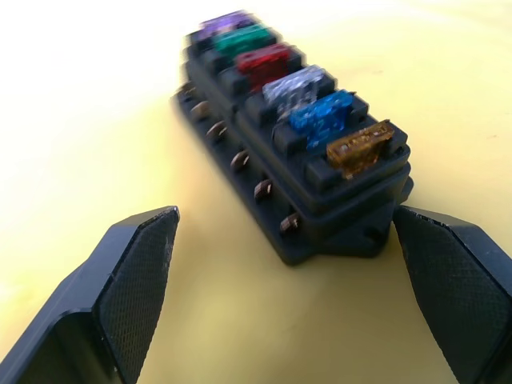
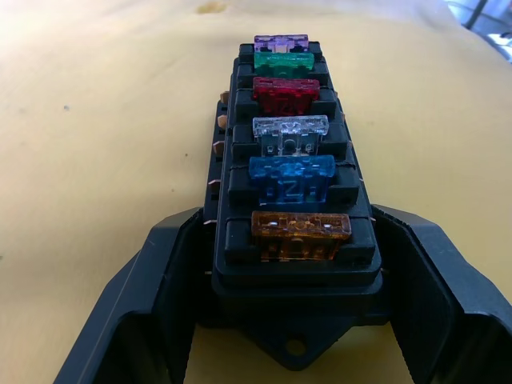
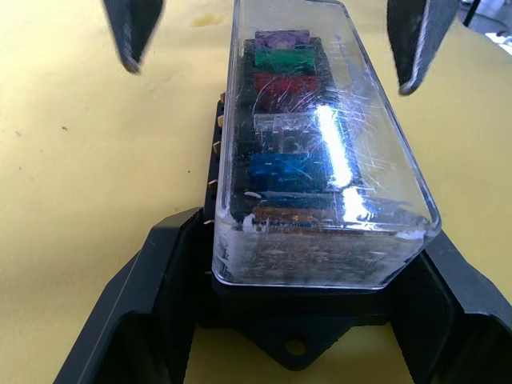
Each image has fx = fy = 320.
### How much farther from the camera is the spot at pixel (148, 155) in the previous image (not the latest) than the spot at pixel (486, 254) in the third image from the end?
6.0 cm

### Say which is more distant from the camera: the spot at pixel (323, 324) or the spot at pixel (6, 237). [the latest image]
the spot at pixel (6, 237)

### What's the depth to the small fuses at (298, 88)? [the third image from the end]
approximately 10.2 cm

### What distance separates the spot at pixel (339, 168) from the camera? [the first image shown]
approximately 8.7 cm

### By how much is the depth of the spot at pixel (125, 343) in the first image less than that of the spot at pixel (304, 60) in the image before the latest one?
5.3 cm

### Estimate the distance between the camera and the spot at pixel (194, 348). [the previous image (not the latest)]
approximately 8.1 cm

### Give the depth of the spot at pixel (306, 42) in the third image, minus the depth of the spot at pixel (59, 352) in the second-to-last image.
2.7 cm

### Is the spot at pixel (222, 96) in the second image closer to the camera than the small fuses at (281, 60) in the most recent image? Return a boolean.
false

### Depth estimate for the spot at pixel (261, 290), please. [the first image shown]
approximately 9.9 cm

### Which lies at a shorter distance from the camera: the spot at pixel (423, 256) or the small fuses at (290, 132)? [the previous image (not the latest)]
the spot at pixel (423, 256)

